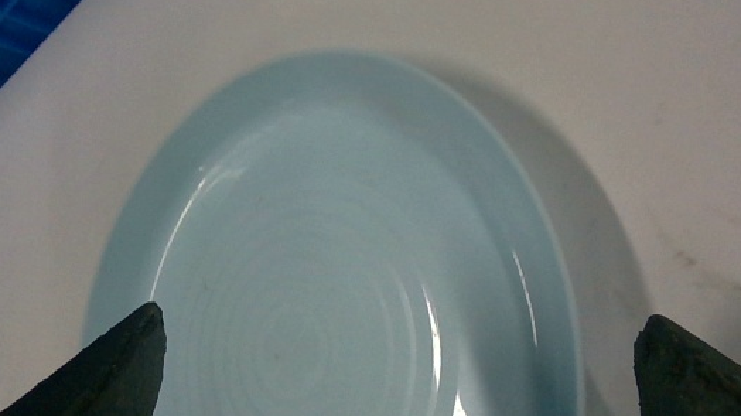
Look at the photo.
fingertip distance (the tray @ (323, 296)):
81 millimeters
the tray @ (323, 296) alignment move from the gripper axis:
left: 17 millimeters, then down: 47 millimeters
